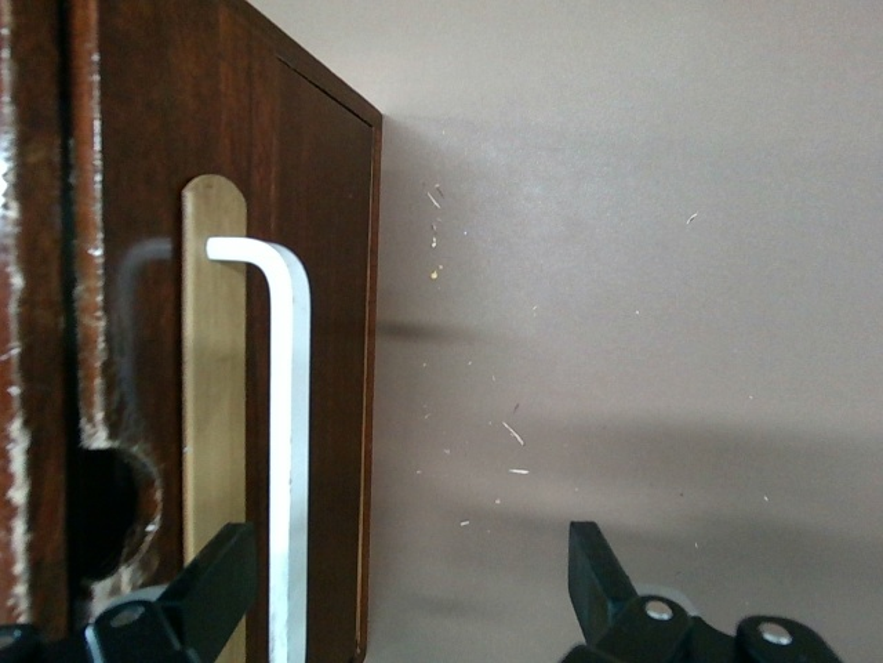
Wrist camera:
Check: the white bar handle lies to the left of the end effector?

yes

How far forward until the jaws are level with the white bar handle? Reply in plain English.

The forward offset of the white bar handle from the gripper's fingertips along the gripper's pointing direction is 12 millimetres.

